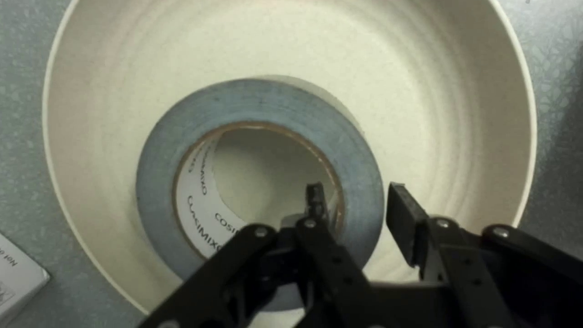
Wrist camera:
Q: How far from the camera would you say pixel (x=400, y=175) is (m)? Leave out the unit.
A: 0.200
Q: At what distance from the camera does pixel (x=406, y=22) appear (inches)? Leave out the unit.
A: 6.8
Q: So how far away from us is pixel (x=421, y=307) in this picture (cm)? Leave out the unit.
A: 8.7
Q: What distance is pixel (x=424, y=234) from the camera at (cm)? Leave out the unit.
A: 12.8
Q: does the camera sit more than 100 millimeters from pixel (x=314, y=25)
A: Yes.
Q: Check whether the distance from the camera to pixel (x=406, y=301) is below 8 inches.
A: Yes.
